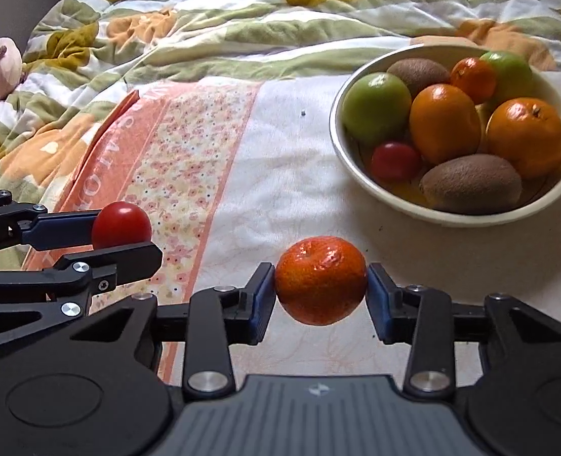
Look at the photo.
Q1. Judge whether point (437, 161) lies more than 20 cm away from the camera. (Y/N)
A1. Y.

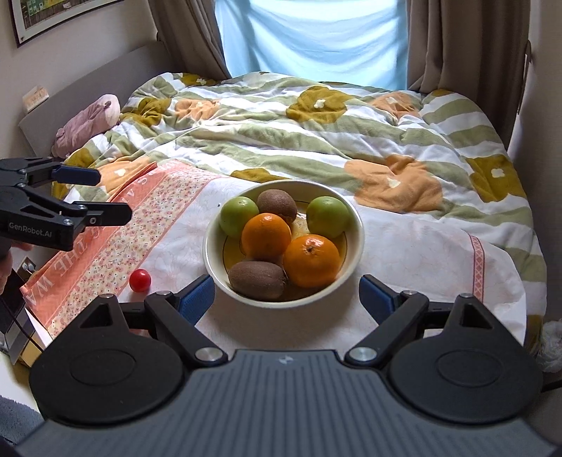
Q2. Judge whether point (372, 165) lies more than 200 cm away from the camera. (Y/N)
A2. N.

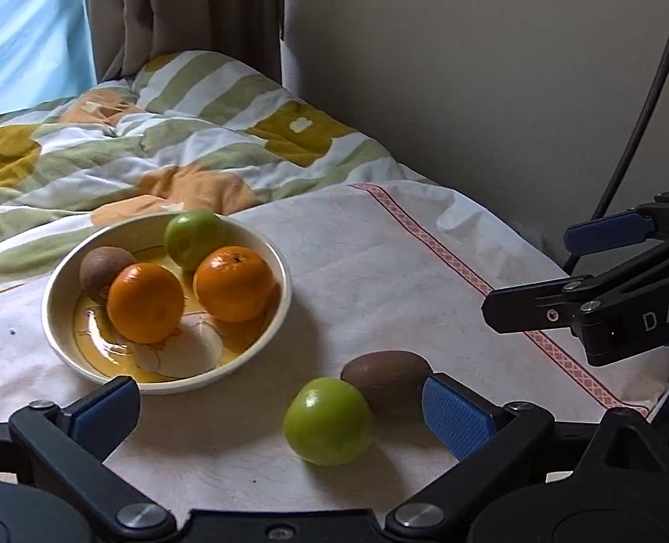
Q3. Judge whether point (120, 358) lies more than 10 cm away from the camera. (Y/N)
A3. Y.

